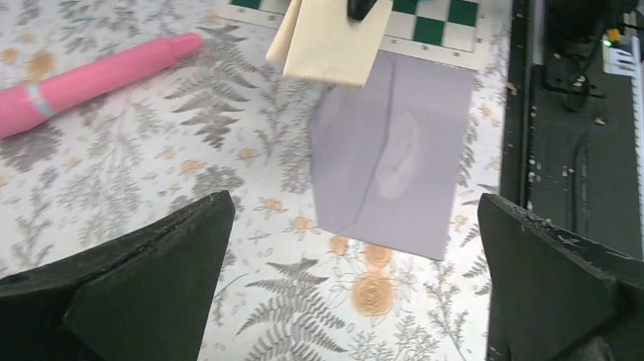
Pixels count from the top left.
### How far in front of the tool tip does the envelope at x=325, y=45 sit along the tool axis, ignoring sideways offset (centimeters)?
13.0 centimeters

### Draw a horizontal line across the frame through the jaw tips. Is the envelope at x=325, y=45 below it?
no

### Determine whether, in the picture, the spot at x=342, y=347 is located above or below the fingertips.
below

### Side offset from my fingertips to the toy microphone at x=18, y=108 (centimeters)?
left by 33.2 centimeters

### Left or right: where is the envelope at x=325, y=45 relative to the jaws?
left

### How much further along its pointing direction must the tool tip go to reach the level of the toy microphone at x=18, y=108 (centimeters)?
21.5 centimeters

